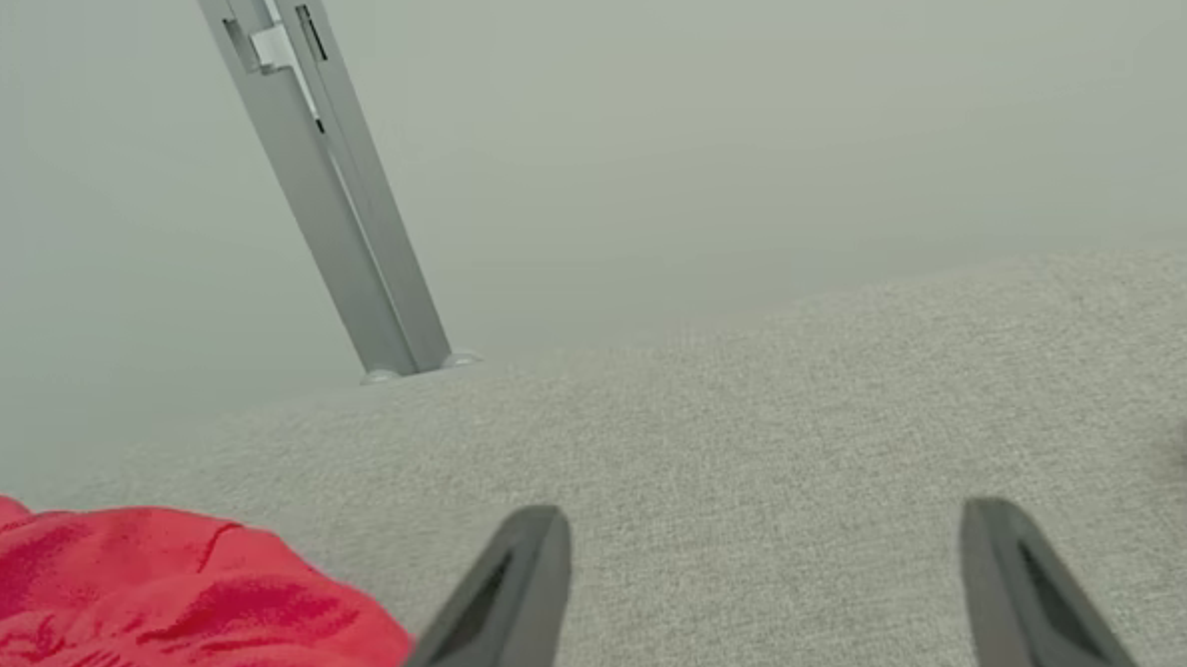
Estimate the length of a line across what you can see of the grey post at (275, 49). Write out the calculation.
Physical size ≈ 7.6 cm
Edge pixels: (228, 68), (330, 28)
Size in the image = √((330 − 228)² + (68 − 28)²) = 110 px
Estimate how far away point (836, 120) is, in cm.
69.3
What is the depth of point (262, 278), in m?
0.74
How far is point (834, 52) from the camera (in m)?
0.67
